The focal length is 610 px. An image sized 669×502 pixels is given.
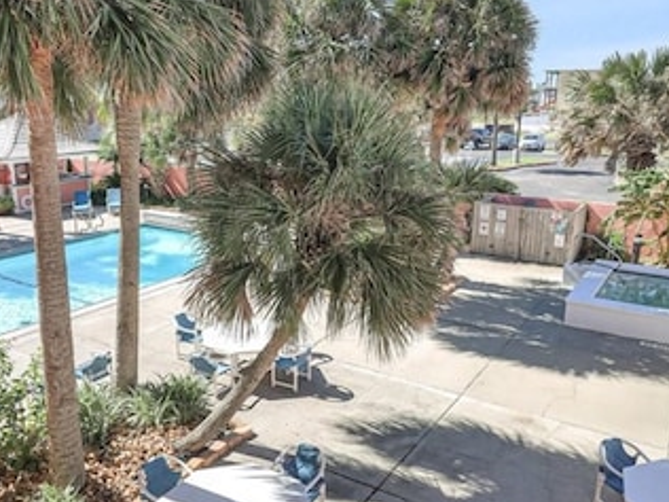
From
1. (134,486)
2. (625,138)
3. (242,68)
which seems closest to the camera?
(134,486)

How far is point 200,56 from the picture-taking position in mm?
6624

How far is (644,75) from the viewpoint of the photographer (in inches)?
741

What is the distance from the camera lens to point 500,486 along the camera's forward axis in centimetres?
774

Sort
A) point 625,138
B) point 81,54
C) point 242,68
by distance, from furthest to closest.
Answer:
point 625,138, point 242,68, point 81,54

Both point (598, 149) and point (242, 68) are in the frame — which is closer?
point (242, 68)

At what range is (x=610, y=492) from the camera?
7631mm

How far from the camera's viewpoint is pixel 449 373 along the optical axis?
11.2m

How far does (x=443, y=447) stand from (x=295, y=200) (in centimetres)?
440

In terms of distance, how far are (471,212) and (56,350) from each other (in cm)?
1554

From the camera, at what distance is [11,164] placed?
24.7 m

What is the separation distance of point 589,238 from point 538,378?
28.6ft

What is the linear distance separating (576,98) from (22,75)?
59.5 ft

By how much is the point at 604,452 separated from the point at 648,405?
3337 millimetres

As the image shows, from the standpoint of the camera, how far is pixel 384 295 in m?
6.41

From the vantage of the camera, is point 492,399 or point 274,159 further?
point 492,399

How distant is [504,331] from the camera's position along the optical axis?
13385 millimetres

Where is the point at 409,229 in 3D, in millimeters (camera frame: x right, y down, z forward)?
(800, -216, 6604)

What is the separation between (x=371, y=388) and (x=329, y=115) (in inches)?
214

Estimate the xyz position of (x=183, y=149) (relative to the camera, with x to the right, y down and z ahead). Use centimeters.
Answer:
(-186, -123, 751)

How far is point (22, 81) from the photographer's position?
540 centimetres

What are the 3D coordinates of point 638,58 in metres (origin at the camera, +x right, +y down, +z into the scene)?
(9.11, -5.75, 18.91)

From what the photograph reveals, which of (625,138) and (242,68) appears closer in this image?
(242,68)
